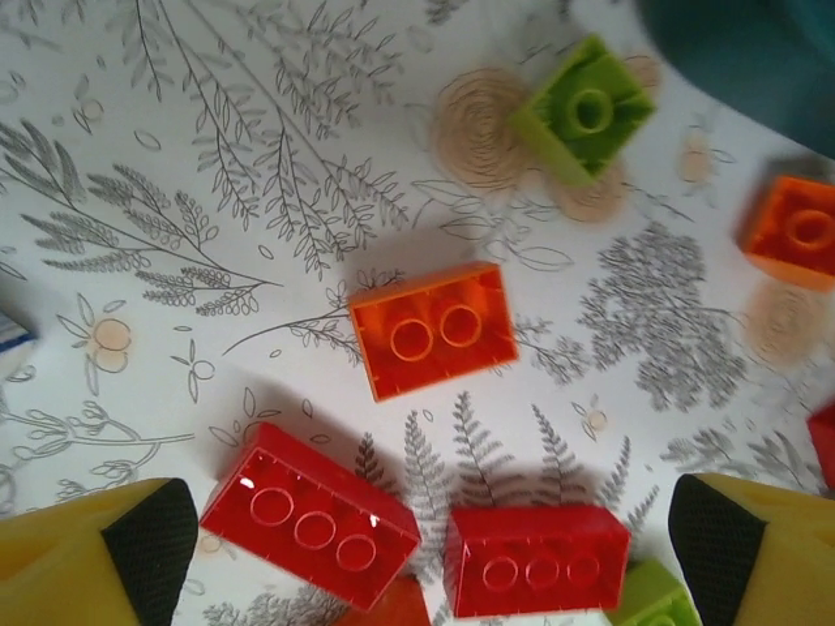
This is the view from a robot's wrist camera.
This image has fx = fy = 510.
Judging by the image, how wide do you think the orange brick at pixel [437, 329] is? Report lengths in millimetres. About 32 millimetres
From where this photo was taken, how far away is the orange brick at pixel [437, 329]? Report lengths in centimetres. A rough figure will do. About 16 centimetres
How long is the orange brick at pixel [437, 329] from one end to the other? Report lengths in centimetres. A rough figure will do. About 5 centimetres
